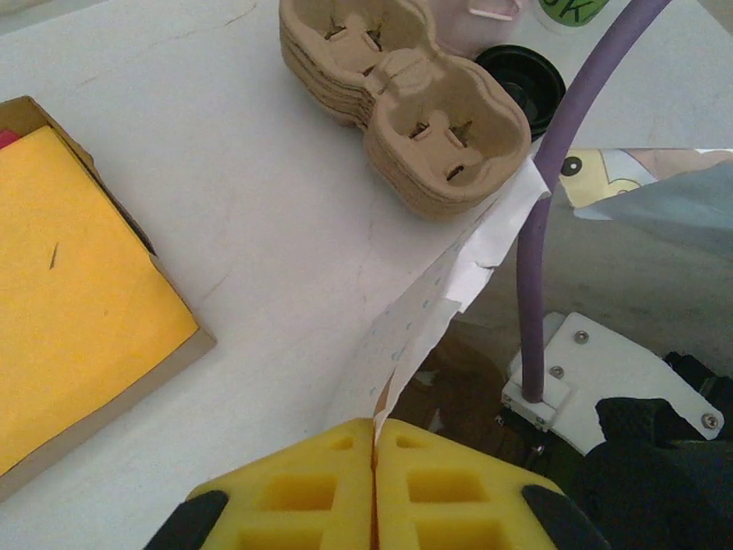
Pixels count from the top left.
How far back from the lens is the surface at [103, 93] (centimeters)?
37.3 centimeters

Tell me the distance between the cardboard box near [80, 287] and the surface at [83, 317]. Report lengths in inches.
0.9 inches

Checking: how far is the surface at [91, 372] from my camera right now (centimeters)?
29.1 centimeters

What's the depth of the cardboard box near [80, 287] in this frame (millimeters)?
304 millimeters

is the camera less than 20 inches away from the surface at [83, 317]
Yes

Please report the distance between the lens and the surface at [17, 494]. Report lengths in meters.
0.282 meters

